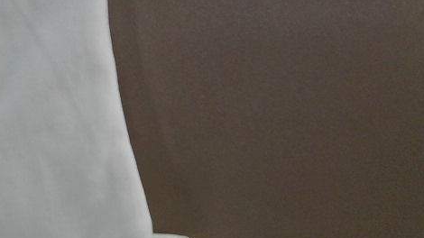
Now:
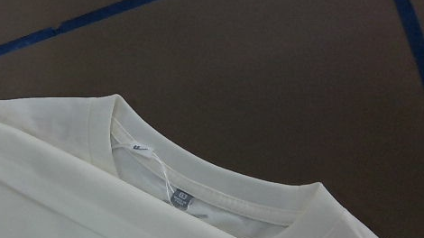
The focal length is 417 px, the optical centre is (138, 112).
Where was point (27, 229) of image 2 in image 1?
out of view
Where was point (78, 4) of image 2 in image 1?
out of view
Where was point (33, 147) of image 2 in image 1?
out of view
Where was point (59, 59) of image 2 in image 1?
out of view
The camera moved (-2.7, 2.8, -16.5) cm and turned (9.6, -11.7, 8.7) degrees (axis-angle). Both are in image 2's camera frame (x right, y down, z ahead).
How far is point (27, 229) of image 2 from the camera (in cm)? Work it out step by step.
Match in image 1: out of view, so can't triangulate
Depth by eye ≈ 35.9 cm
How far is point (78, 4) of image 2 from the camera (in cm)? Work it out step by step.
Match in image 1: out of view, so can't triangulate
Depth by eye ≈ 36.9 cm
